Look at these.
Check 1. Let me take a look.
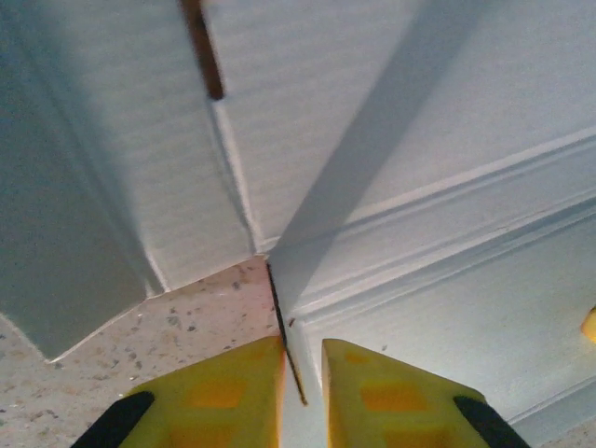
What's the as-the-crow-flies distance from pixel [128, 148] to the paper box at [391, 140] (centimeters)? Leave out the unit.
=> 6.9
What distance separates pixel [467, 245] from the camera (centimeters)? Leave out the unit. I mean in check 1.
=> 13.1
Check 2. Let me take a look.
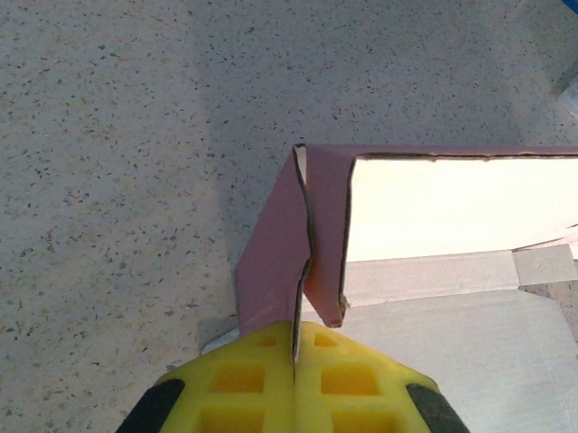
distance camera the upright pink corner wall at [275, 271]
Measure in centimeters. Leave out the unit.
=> 11.0
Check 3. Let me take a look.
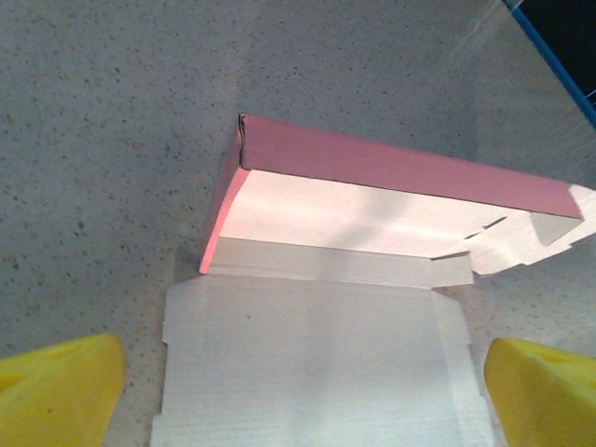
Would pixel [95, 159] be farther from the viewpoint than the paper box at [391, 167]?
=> yes
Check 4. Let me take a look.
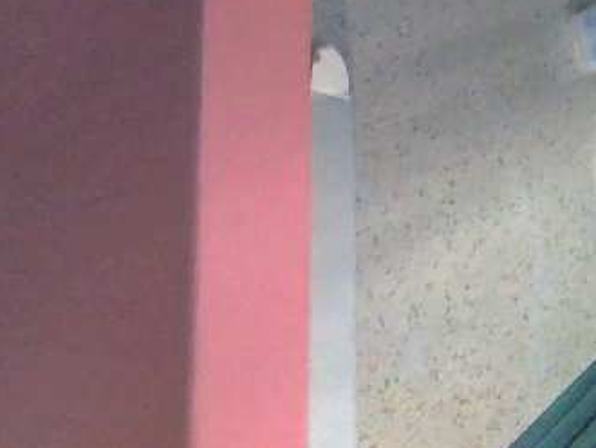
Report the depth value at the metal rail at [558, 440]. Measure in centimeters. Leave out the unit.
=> 45.9
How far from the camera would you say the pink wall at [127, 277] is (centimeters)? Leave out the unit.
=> 13.8
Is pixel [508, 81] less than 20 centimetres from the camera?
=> no
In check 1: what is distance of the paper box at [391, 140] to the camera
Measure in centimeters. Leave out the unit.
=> 10.4
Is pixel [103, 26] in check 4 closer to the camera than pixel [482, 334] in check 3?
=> yes
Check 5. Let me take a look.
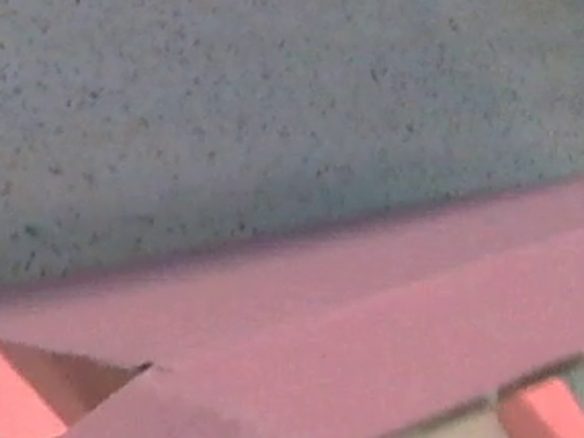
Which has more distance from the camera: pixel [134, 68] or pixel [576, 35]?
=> pixel [576, 35]
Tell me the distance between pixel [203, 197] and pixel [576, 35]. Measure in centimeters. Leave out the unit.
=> 31.8
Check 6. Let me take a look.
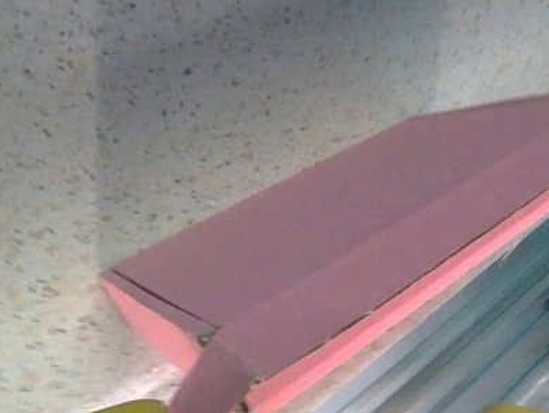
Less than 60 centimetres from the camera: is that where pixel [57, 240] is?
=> yes
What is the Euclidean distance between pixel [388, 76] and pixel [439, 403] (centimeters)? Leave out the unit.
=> 20.9
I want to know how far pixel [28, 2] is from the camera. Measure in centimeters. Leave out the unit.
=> 23.3
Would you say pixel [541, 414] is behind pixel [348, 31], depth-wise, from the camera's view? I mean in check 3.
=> no
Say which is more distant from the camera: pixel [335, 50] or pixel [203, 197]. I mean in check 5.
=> pixel [335, 50]
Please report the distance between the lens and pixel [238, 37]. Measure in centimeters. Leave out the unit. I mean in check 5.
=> 34.4
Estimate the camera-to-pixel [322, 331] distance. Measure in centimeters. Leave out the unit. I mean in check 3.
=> 26.0
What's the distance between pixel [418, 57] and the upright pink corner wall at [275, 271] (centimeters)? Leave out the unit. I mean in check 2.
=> 28.6
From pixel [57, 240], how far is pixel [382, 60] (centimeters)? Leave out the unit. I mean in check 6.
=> 20.1
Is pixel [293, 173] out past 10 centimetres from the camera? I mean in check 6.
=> yes
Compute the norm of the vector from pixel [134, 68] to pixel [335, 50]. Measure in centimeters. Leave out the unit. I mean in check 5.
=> 11.0
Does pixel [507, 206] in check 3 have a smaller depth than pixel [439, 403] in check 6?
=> yes
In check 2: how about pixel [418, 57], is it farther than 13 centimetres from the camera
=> yes
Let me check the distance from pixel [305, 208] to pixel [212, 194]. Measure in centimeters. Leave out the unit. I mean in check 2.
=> 13.8
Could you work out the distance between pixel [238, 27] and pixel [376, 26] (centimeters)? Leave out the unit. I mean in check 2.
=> 12.8
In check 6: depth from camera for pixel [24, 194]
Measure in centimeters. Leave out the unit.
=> 23.2
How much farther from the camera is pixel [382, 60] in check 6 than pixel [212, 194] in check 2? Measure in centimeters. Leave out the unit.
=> 10.5
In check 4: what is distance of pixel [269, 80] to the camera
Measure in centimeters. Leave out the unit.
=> 13.4
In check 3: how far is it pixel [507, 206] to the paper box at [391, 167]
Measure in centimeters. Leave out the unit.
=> 6.9
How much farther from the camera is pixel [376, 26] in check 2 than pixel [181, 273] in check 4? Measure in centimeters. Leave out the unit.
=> 18.9
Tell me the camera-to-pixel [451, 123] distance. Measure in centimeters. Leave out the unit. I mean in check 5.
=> 38.7
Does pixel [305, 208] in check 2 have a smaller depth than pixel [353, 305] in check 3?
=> yes
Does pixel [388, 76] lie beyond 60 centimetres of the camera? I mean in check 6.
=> no
